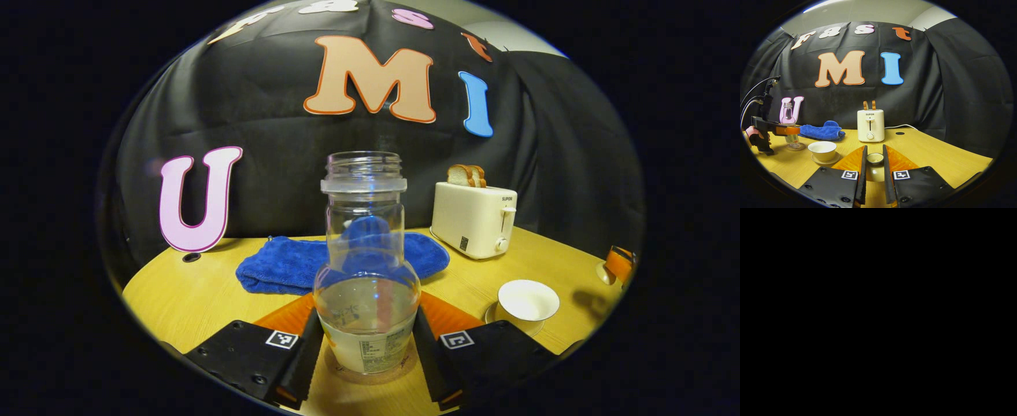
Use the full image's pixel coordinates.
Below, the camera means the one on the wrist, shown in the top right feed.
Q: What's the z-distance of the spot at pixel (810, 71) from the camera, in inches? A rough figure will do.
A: I'd estimate 22 inches.
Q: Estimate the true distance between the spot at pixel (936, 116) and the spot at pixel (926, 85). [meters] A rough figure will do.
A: I get 0.28 meters.
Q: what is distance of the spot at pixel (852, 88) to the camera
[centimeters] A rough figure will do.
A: I'd estimate 63 centimeters.
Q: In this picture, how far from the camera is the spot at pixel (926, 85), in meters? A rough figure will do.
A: Roughly 0.63 meters.
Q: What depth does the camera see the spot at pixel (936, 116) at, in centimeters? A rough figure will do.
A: It's 60 centimeters away.
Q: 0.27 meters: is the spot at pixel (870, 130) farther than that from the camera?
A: yes
